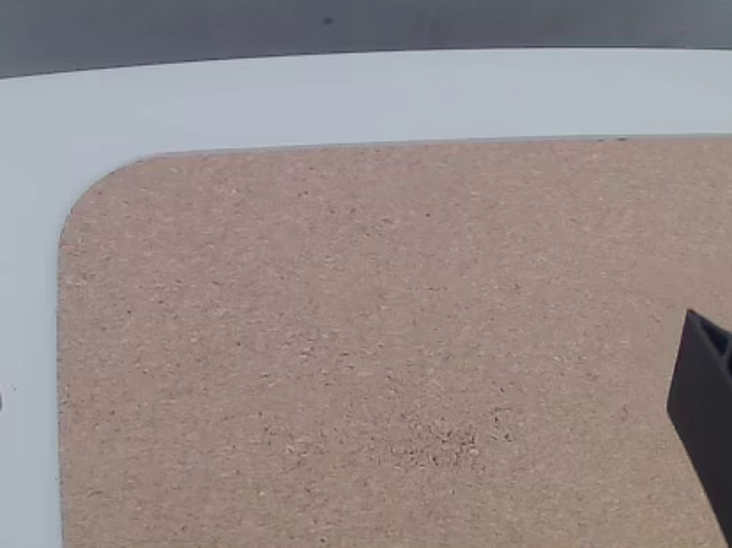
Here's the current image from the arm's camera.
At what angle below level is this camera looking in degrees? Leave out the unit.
63
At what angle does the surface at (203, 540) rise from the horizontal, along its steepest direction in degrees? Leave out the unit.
2
